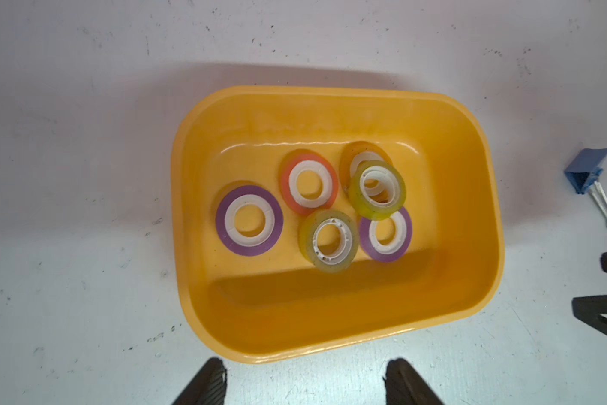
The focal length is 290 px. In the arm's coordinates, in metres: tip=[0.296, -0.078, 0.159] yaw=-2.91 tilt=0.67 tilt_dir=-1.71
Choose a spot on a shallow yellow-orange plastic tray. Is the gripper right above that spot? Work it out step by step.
Shallow yellow-orange plastic tray: at (267, 309)
Where the gripper would land: (255, 305)
Offset right in the picture ≈ 0.010 m
Offset up in the picture ≈ -0.003 m
Picture right, in the arm's axes = (cos(yaw), sin(yaw)) = (cos(-2.91), sin(-2.91)) = (-0.973, -0.230)
Picture up, in the arm's axes = (-sin(yaw), cos(yaw)) = (0.230, -0.973)
Move = offset right × picture right + offset up × picture up = 0.010 × (-0.973, -0.230) + (-0.003) × (0.230, -0.973) = (-0.010, 0.001) m
Target = tip + move = (0.296, -0.078) + (-0.010, 0.001) = (0.286, -0.077) m
Length of the move = √((-0.010)² + 0.001²) = 0.010 m
Lined up (within 0.02 m)? 0.010 < 0.02, so yes
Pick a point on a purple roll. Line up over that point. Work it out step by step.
Purple roll: at (247, 195)
Where the gripper would land: (255, 305)
Offset right in the picture ≈ -0.009 m
Offset up in the picture ≈ 0.084 m
Picture right, in the arm's axes = (cos(yaw), sin(yaw)) = (cos(-2.91), sin(-2.91)) = (-0.973, -0.230)
Picture up, in the arm's axes = (-sin(yaw), cos(yaw)) = (0.230, -0.973)
Move = offset right × picture right + offset up × picture up = -0.009 × (-0.973, -0.230) + 0.084 × (0.230, -0.973) = (0.028, -0.080) m
Target = tip + move = (0.296, -0.078) + (0.028, -0.080) = (0.324, -0.158) m
Length of the move = √(0.028² + (-0.080)²) = 0.085 m
Lined up before moving (within 0.02 m)? 0.085 ≥ 0.02, so no
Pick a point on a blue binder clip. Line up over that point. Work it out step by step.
Blue binder clip: at (584, 170)
Where the gripper would land: (255, 305)
Offset right in the picture ≈ 0.380 m
Offset up in the picture ≈ 0.128 m
Picture right, in the arm's axes = (cos(yaw), sin(yaw)) = (cos(-2.91), sin(-2.91)) = (-0.973, -0.230)
Picture up, in the arm's axes = (-sin(yaw), cos(yaw)) = (0.230, -0.973)
Move = offset right × picture right + offset up × picture up = 0.380 × (-0.973, -0.230) + 0.128 × (0.230, -0.973) = (-0.340, -0.212) m
Target = tip + move = (0.296, -0.078) + (-0.340, -0.212) = (-0.044, -0.290) m
Length of the move = √((-0.340)² + (-0.212)²) = 0.401 m
Lined up before moving (within 0.02 m)? 0.401 ≥ 0.02, so no
